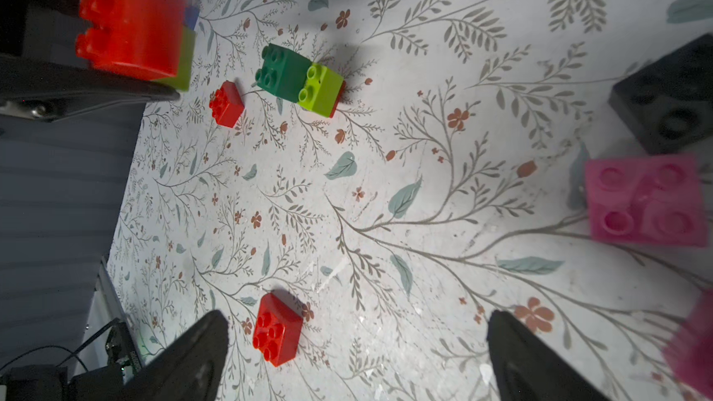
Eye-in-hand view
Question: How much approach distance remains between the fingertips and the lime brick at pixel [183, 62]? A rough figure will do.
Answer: About 8 centimeters

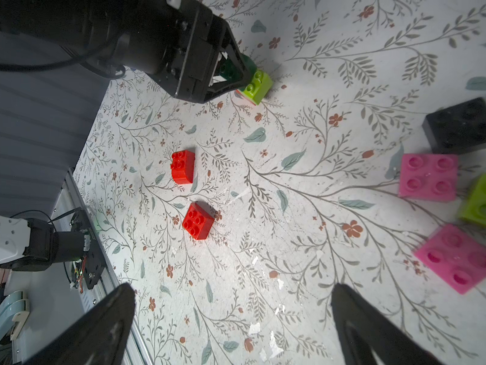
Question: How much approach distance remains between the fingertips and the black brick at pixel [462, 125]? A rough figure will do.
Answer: About 9 centimeters

